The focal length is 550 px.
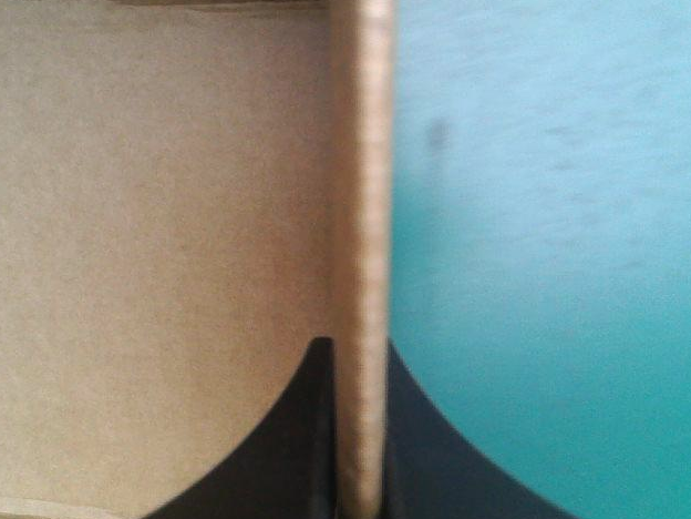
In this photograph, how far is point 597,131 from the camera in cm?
17.8

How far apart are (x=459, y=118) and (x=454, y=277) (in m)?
0.055

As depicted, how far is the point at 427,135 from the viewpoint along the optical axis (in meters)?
0.180

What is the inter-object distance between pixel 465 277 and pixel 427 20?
0.086 meters

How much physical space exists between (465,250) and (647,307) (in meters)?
0.067

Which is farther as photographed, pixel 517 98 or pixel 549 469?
pixel 549 469

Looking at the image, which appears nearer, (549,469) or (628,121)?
(628,121)

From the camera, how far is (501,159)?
0.181 m

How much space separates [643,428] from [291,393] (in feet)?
0.555

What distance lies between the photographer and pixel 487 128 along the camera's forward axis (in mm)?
179

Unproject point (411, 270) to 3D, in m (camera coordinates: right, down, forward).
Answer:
(0.023, 0.004, 0.193)

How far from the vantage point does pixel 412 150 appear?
7.13 inches

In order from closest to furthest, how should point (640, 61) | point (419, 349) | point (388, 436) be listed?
point (388, 436) < point (640, 61) < point (419, 349)

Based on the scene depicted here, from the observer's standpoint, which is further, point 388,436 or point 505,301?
point 505,301

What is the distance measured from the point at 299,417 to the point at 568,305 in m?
0.139

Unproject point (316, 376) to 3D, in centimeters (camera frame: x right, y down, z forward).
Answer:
(-0.5, 2.1, 10.0)

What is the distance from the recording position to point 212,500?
0.212ft

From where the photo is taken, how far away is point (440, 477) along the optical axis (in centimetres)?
7.1

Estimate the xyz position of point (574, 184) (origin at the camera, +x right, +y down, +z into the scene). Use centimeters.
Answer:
(7.6, -2.5, 18.3)

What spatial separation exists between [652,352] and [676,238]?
42 millimetres

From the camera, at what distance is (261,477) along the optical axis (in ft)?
0.231

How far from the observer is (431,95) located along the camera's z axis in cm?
17.6

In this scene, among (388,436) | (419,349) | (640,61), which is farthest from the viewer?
(419,349)
